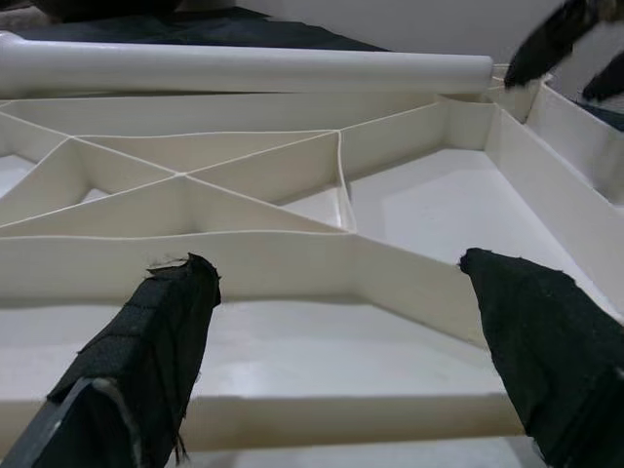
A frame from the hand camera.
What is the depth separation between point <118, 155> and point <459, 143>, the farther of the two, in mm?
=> 86 mm.
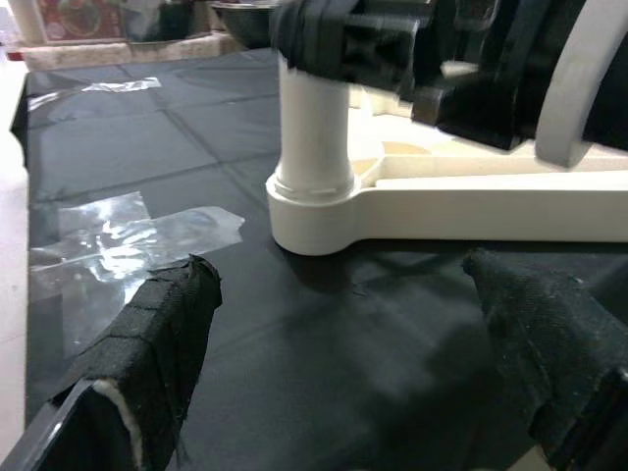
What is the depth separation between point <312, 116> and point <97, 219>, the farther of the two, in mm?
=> 60 mm.
